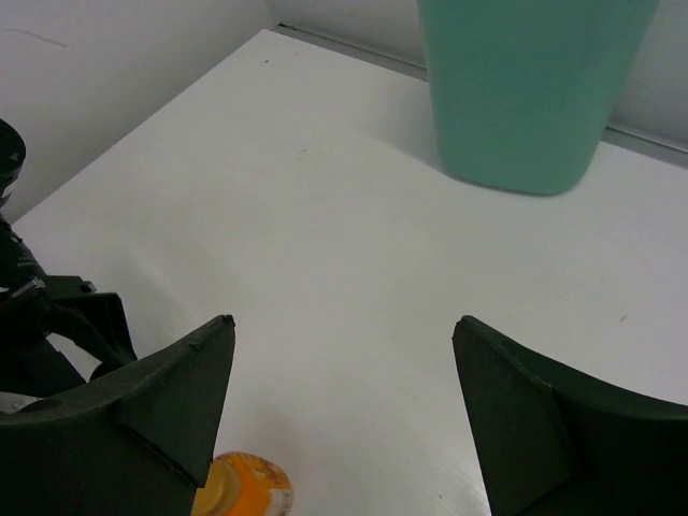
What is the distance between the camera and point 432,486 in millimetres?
374

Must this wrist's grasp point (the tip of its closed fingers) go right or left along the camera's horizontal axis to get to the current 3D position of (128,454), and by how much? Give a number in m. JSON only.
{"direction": "left", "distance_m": 0.038}

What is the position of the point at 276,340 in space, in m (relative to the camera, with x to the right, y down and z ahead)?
(-0.087, 0.089, 0.488)

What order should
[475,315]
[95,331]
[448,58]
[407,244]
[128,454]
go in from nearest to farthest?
[128,454] < [95,331] < [448,58] < [475,315] < [407,244]

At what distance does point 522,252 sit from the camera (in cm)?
47.7

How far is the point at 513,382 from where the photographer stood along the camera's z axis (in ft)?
0.317

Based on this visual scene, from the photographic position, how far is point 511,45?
354 millimetres

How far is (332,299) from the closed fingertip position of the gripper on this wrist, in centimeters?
35.2

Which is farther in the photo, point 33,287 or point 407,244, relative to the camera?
point 407,244

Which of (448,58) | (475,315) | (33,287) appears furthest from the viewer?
(475,315)

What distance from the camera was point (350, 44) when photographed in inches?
31.87

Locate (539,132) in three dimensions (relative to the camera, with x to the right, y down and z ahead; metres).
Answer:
(0.189, -0.132, 0.425)

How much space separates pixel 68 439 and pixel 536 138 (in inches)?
18.27

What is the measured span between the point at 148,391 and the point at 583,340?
0.426 m

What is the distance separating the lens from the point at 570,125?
1.347ft

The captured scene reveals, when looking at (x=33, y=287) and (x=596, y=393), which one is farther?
(x=33, y=287)

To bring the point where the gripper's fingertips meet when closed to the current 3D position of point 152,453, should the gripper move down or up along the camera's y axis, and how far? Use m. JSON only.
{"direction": "down", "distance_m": 0.017}

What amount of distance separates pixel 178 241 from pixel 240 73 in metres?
0.392

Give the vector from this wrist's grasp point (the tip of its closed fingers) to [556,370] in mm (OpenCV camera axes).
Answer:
(48, 2, -56)

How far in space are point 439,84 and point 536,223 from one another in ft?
0.639

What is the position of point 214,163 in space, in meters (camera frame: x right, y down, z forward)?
(-0.222, -0.160, 0.682)

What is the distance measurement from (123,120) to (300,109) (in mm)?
415

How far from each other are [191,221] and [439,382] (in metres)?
0.420

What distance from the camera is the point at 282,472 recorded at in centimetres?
40.3

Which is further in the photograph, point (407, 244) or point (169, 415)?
point (407, 244)

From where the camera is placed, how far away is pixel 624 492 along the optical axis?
0.062 m

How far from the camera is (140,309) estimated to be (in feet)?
1.826
